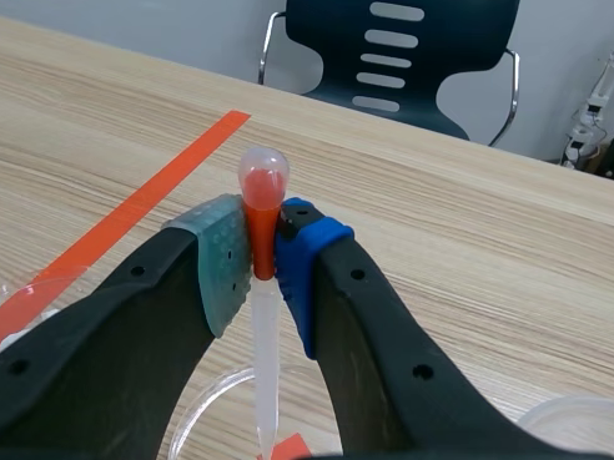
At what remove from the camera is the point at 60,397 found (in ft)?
0.202

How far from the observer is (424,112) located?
1.083 meters

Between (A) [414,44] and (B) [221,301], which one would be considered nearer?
(B) [221,301]

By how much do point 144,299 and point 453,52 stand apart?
101.8 cm

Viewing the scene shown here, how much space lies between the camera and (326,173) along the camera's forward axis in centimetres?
37.5

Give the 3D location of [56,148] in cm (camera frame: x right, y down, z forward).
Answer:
(-18.5, -6.0, 35.6)

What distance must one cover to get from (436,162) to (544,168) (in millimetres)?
101

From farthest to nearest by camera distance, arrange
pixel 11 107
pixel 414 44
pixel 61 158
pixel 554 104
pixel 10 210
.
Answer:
pixel 554 104 > pixel 414 44 > pixel 11 107 > pixel 61 158 > pixel 10 210

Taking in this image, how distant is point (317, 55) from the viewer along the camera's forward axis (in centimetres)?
109.4

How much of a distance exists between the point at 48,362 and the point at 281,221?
0.061 meters

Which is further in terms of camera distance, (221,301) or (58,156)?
(58,156)

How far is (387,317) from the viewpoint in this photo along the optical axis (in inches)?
2.99

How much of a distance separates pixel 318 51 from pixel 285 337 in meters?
0.884

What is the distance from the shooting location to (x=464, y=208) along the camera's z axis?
362mm

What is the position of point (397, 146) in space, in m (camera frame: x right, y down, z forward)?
(0.078, -0.073, 0.421)

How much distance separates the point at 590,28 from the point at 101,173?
1348 mm

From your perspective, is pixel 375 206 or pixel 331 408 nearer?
pixel 331 408

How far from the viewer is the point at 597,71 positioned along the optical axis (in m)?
1.331

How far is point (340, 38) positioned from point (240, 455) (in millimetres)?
932

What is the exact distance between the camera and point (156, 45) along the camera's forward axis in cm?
102.9

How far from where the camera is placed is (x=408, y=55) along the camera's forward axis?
39.56 inches

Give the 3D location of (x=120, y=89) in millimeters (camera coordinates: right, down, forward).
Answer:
(-171, -129, 439)

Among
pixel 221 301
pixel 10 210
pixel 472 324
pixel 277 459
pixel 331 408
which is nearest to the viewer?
pixel 221 301
